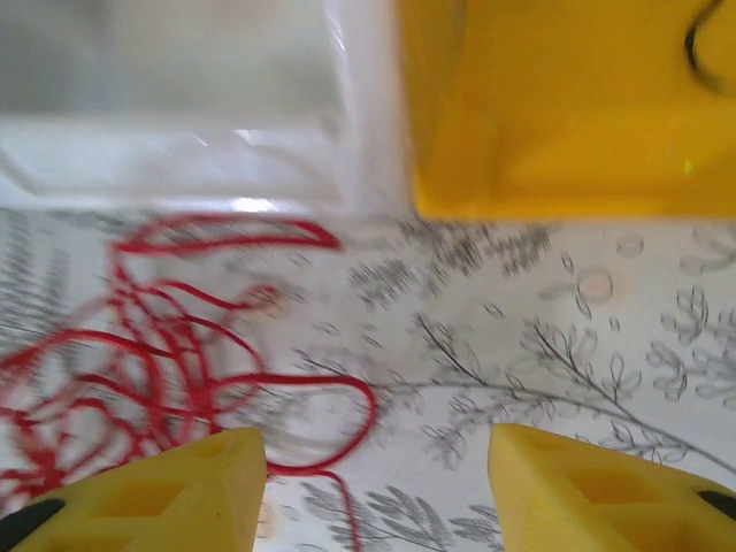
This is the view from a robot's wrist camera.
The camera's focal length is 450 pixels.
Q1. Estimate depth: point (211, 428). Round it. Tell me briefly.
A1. From where the picture was taken, point (211, 428) is about 15 centimeters away.

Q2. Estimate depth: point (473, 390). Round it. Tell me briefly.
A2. From where the picture was taken, point (473, 390) is about 13 centimeters away.

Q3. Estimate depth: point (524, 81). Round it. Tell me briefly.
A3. From where the picture was taken, point (524, 81) is about 12 centimeters away.

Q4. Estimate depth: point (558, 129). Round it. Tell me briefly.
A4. From where the picture was taken, point (558, 129) is about 12 centimeters away.

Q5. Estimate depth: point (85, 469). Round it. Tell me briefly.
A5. From where the picture was taken, point (85, 469) is about 17 centimeters away.

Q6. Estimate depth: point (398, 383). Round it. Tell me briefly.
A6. From where the picture was taken, point (398, 383) is about 14 centimeters away.

